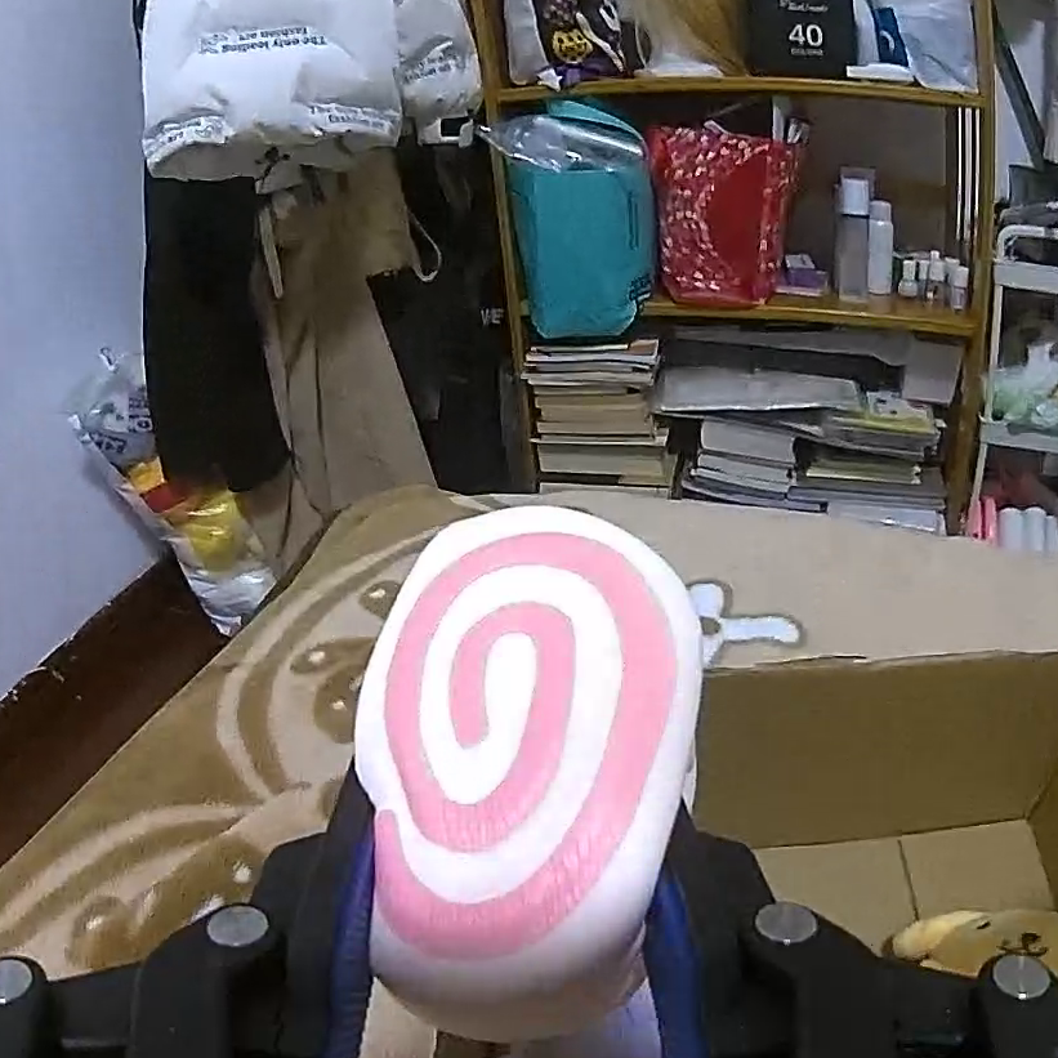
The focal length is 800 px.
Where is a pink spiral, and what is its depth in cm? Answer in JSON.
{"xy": [521, 775], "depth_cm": 9.9}
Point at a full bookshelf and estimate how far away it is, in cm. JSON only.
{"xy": [736, 312], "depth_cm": 102.8}
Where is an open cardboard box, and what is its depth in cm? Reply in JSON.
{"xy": [907, 736], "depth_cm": 26.7}
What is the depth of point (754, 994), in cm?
7.1
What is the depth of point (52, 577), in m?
1.084
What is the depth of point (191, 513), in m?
1.120
